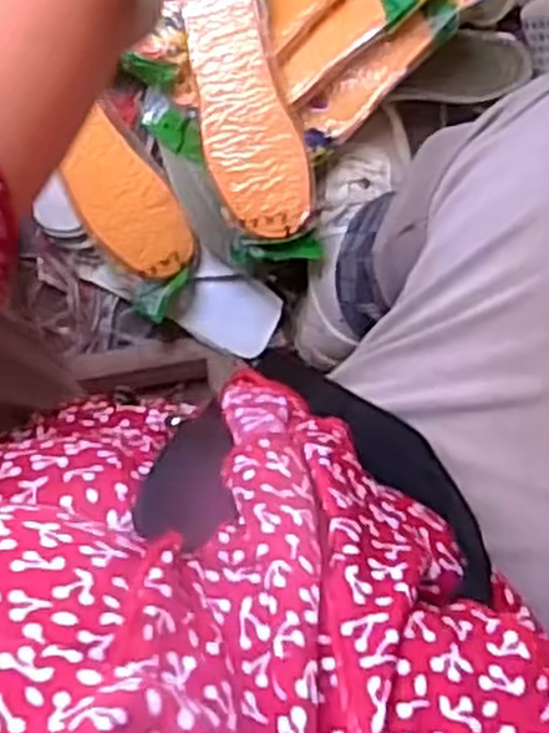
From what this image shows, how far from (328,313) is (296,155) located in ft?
0.422

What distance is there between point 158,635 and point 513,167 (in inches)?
10.41

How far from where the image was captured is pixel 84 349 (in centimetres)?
76.5

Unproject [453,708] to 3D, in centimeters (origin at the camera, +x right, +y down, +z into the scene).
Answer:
(4.0, 7.7, 22.4)

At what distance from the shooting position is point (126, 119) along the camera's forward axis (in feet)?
2.323

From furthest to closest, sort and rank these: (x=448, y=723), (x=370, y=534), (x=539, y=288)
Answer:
1. (x=539, y=288)
2. (x=370, y=534)
3. (x=448, y=723)

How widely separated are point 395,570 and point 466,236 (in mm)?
197

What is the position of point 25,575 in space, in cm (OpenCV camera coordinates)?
(-5.9, 4.8, 21.5)

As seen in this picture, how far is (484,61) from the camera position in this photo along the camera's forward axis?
2.613 ft

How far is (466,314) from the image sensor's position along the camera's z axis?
0.400 meters

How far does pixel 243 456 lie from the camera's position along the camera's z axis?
11.26 inches

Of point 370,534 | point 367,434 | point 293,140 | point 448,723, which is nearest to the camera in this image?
point 448,723

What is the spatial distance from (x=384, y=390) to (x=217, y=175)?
30.9 centimetres

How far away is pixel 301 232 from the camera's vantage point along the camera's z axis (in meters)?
0.674

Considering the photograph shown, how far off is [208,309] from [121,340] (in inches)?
3.16

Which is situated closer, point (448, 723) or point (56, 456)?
point (448, 723)

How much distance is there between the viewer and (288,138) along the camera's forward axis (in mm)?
663

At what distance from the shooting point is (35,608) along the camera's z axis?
20.8cm

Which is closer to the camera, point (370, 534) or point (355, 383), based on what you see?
point (370, 534)

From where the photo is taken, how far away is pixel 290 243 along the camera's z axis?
2.236ft

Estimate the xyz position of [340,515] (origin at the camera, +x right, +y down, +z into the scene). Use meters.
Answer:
(0.019, 0.042, 0.274)

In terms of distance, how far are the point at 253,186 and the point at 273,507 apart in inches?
17.56

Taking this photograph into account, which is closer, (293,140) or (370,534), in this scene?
(370,534)
